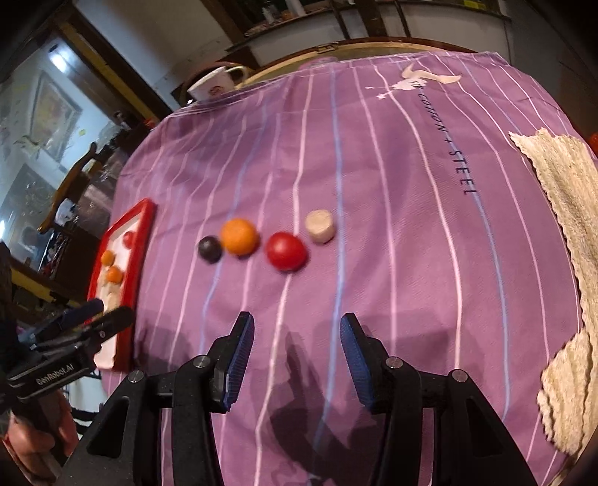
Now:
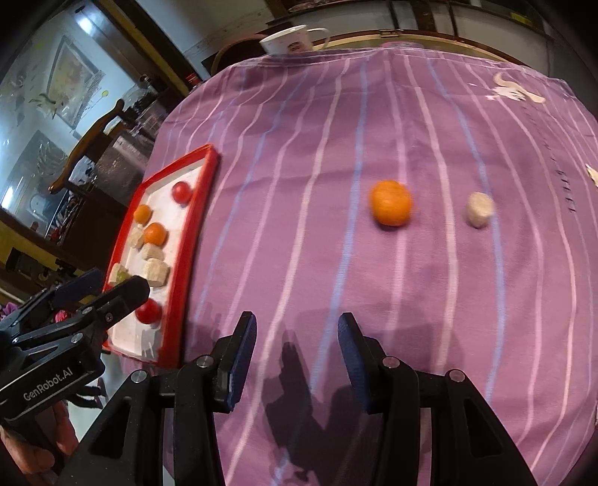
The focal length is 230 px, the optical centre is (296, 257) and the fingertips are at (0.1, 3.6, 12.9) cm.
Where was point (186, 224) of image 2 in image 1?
[129, 267]
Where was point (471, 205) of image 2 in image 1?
[306, 225]
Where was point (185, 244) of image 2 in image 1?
[129, 282]
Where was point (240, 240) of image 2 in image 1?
[160, 276]
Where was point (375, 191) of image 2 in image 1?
[224, 230]
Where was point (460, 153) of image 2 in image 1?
[324, 168]
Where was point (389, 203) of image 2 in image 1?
[230, 238]
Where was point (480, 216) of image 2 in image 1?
[314, 233]
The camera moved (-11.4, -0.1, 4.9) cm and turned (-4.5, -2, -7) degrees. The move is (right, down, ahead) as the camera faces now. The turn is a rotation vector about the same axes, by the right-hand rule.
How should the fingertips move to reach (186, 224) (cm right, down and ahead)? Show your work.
In image 1: (129, 267)
Lens distortion: too large to triangulate
Depth by eye ≈ 22.6 cm
Right of the camera ≈ -11.8 cm
Down from the camera ≈ -3.5 cm
Offset = (right, down, depth) - fingertips = (-11.8, -3.5, 22.6) - (0.1, 3.6, 12.9) = (-11.9, -7.1, 9.7) cm
Would closing now pinch that exact spot? no
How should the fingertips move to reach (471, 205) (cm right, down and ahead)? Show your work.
In image 1: (306, 225)
Lens distortion: too large to triangulate
Depth by eye ≈ 13.5 cm
Right of the camera ≈ 13.4 cm
Down from the camera ≈ -4.0 cm
Offset = (right, down, depth) - fingertips = (13.4, -4.0, 13.5) - (0.1, 3.6, 12.9) = (13.3, -7.6, 0.6) cm
Would closing now pinch that exact spot? no
